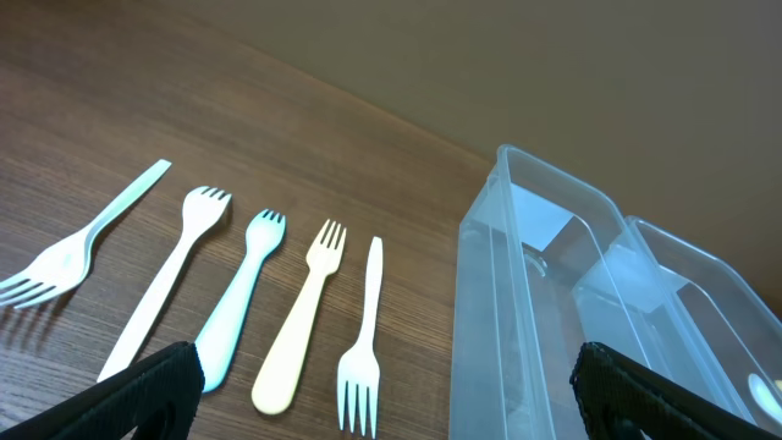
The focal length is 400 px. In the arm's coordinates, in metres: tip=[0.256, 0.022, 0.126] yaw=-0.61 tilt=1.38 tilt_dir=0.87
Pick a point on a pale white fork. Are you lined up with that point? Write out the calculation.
Pale white fork: pixel (55, 273)
Spot straight below the gripper: below the picture
Gap right in the picture ≈ -0.139 m
Gap up in the picture ≈ 0.097 m
Picture right, in the arm's axes = (cos(yaw), sin(yaw)) = (cos(-0.61), sin(-0.61)) = (0.820, -0.573)
Picture up, in the arm's axes = (-sin(yaw), cos(yaw)) = (0.573, 0.820)
Move = gap right × picture right + gap up × picture up = -0.139 × (0.820, -0.573) + 0.097 × (0.573, 0.820) = (-0.058, 0.159) m
New position = tip + move = (0.256, 0.022) + (-0.058, 0.159) = (0.198, 0.181) m
Length of the move = √((-0.058)² + 0.159²) = 0.169 m
Lined up (within 0.02 m)? 0.169 ≥ 0.02, so no
